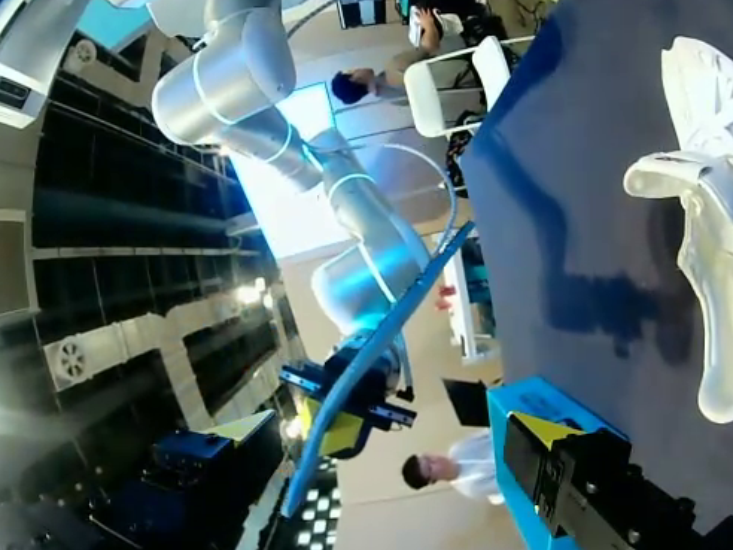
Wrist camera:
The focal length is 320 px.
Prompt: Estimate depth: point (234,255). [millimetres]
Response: Roughly 5639 millimetres from the viewpoint.

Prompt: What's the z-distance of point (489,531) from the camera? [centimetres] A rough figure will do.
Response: About 145 centimetres.

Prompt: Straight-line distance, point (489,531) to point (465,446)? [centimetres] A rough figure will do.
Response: Estimated: 68 centimetres.

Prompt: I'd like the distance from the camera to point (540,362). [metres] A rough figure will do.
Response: Somewhere near 0.64 metres.

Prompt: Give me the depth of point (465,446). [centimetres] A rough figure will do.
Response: The depth is 170 centimetres.

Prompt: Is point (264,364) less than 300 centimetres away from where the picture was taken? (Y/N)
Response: N

